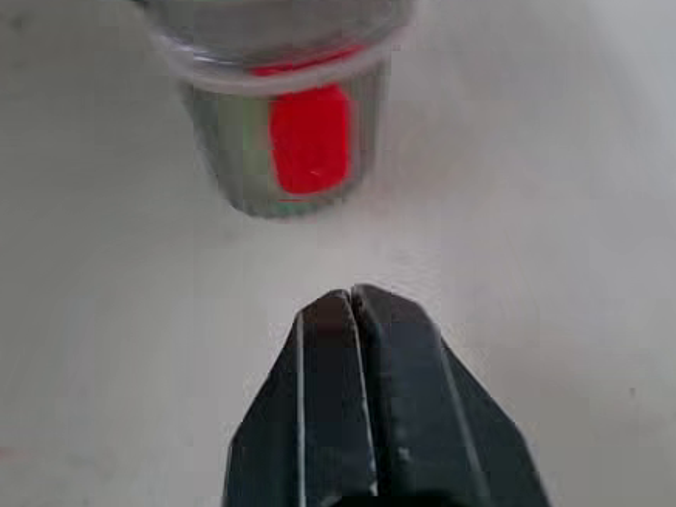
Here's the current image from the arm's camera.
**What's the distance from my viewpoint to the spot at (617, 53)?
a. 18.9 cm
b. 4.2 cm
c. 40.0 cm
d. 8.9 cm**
a

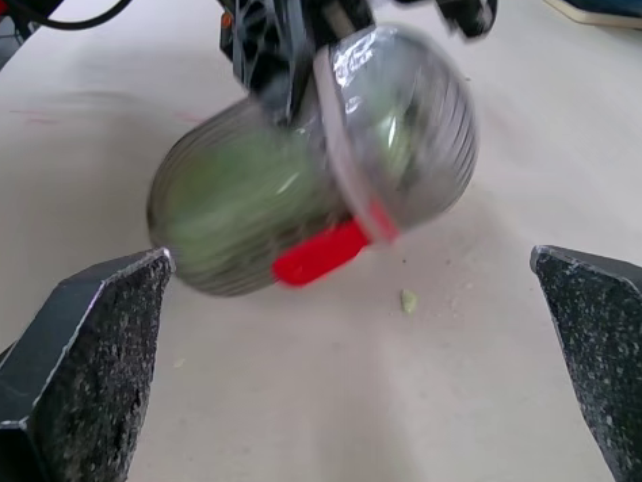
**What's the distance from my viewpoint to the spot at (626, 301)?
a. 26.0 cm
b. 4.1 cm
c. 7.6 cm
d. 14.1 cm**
c

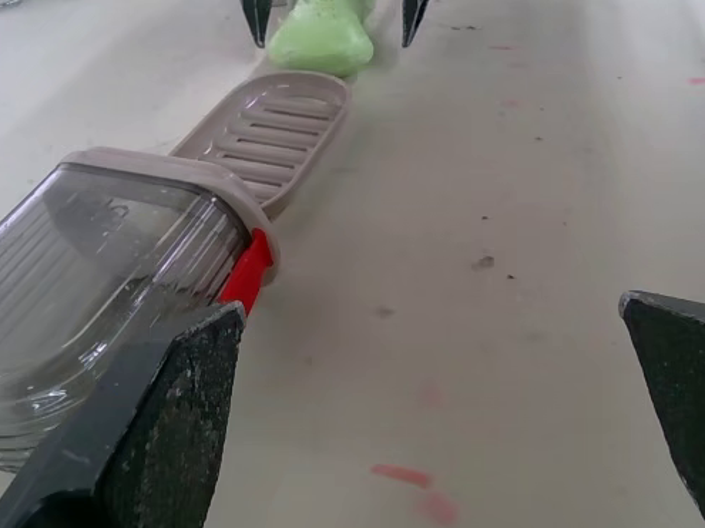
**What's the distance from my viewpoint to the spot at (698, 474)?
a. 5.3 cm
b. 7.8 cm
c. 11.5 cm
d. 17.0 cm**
b

